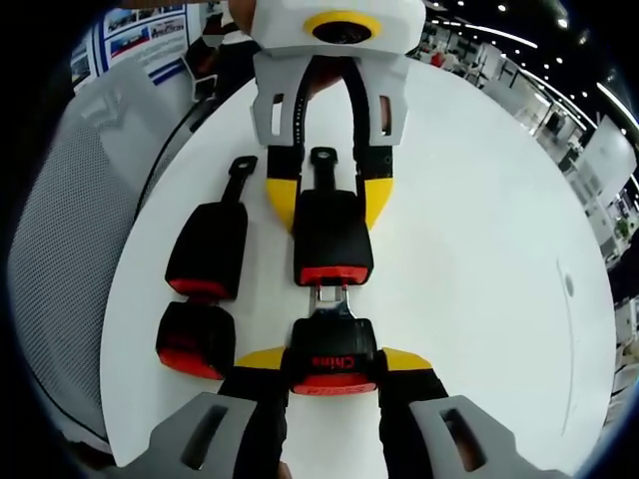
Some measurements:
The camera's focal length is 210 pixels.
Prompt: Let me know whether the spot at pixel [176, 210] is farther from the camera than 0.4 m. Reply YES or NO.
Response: NO

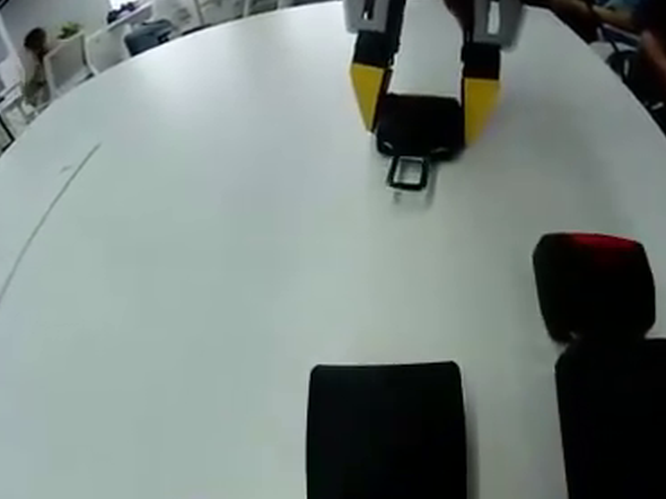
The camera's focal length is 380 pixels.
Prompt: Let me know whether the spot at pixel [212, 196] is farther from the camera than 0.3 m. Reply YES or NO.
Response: NO

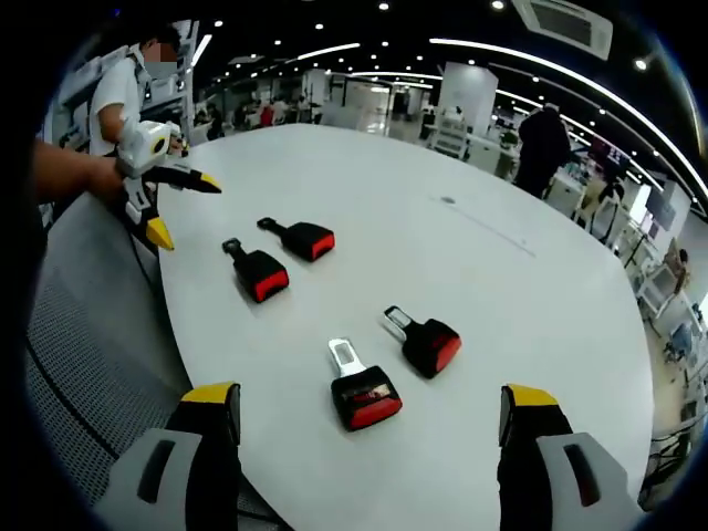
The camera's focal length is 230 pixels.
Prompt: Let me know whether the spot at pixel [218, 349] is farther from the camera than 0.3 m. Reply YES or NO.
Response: NO

